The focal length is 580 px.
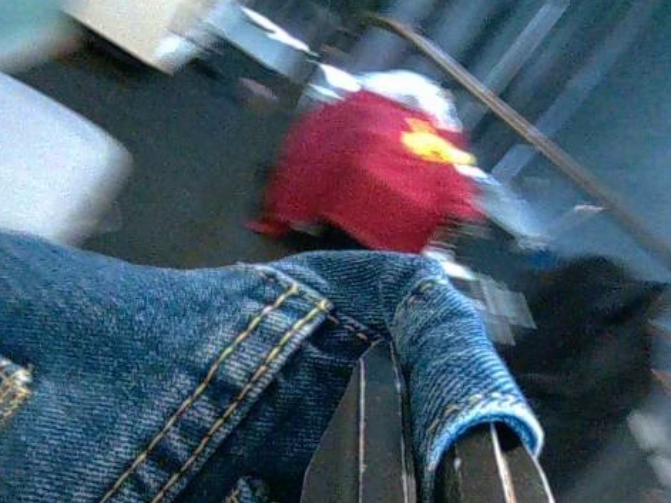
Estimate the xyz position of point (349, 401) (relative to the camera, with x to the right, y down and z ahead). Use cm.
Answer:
(0.2, 2.1, 8.0)

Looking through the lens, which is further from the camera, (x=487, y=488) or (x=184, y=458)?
(x=184, y=458)

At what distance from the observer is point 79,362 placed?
11.5 cm

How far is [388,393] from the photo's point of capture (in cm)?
8.0

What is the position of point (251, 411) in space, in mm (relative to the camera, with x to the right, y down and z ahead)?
(-16, 30, 108)

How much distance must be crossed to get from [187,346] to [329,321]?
0.028 metres

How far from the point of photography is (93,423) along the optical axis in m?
0.109

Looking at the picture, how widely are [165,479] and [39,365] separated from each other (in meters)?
0.037

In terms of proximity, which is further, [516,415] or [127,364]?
[127,364]

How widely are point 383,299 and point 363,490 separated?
0.047 m

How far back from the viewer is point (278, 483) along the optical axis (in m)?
0.107

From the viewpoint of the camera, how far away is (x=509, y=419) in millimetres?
70

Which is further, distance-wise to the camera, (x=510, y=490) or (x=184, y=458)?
(x=184, y=458)

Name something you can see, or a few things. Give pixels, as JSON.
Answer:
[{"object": "blurred red garment", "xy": [368, 171]}]

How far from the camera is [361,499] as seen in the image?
65mm

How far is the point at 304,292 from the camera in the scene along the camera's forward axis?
0.385 feet

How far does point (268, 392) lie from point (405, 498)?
0.160ft

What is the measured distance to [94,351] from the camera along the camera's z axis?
11.5 cm
